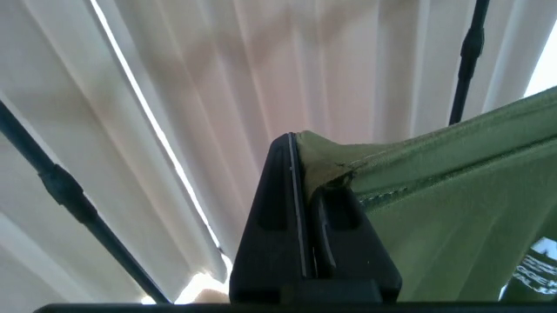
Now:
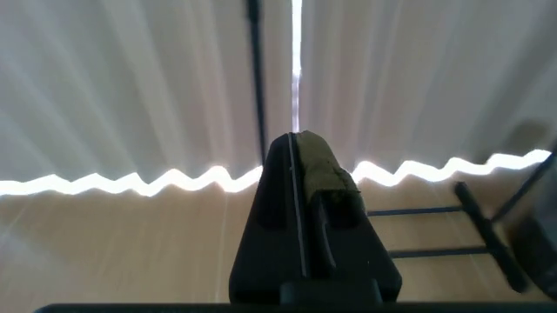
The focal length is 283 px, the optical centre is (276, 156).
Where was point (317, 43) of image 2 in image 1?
[196, 164]
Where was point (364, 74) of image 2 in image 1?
[255, 173]
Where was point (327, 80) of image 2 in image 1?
[223, 188]
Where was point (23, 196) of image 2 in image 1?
out of view
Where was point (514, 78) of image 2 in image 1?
[388, 131]
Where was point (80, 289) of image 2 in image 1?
out of view
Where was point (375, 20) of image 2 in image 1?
[243, 130]
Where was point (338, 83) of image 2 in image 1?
[235, 187]
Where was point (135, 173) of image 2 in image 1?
out of view
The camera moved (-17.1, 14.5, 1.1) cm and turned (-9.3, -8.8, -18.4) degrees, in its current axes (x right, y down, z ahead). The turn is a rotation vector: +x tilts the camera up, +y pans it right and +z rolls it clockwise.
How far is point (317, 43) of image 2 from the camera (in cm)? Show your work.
Match in image 1: (196, 164)
Lens distortion: small
With the camera's turn undone = (196, 164) rotated by (9.3, 8.8, 18.4) degrees = (249, 100)
Shift in x = 249 - 317 = -68 px
Pixels from centre = 249 - 276 = -27 px
Depth = (focal length * move right - pixels from centre * move ahead) / shift = (283 * (-17.1) - (-27) * 1.1) / (-68) = (-4839.3 - (-29.7)) / (-68) = -4809.6 / (-68) = 70.7 cm
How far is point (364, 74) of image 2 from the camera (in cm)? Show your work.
Match in image 1: (255, 173)
Lens distortion: small
With the camera's turn undone = (255, 173) rotated by (9.3, 8.8, 18.4) degrees = (301, 127)
Shift in x = 301 - 364 = -63 px
Pixels from centre = 301 - 276 = 25 px
Depth = (focal length * move right - pixels from centre * move ahead) / shift = (283 * (-17.1) - 25 * 1.1) / (-63) = (-4839.3 - 27.5) / (-63) = -4866.8 / (-63) = 77.3 cm
